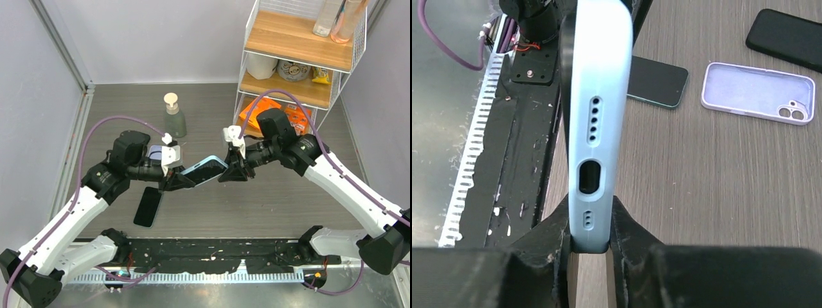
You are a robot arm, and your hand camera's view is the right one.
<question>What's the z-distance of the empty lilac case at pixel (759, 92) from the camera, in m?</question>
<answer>Looks like 0.429m.</answer>
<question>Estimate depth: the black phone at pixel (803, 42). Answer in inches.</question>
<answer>Estimated at 17.2in.</answer>
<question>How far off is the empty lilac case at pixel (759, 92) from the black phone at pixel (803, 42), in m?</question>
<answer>0.106m</answer>
